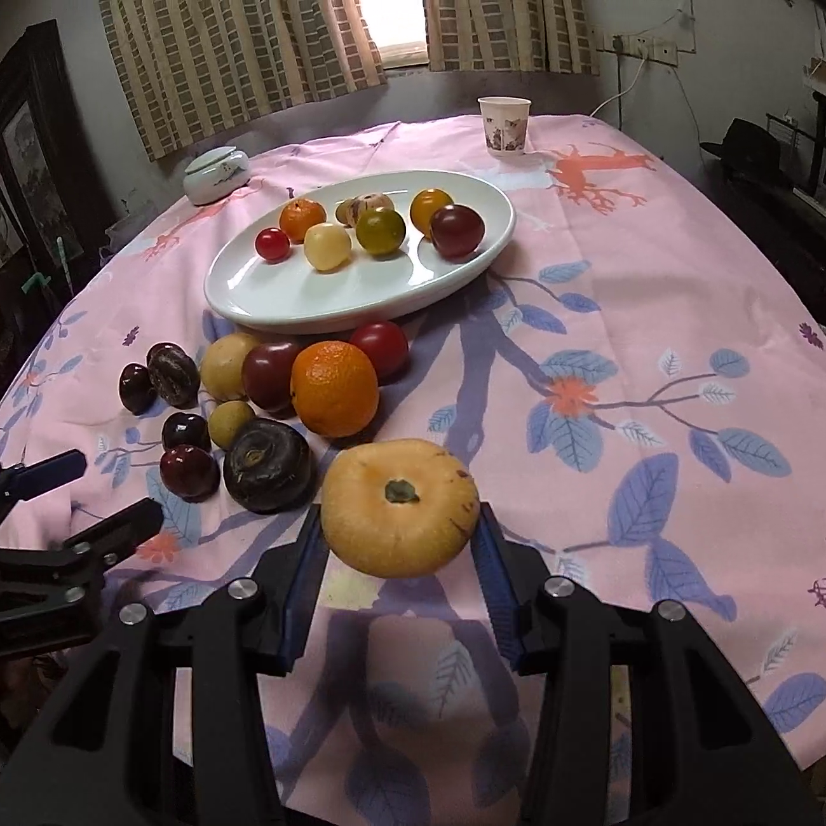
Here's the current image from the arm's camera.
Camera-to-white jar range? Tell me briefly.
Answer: Its depth is about 0.538 m.
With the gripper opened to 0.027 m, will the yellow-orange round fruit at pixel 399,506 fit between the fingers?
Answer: no
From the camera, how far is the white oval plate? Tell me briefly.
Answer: Close to 0.280 m.
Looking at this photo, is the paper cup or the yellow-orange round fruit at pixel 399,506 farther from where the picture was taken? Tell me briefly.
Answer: Looks like the paper cup.
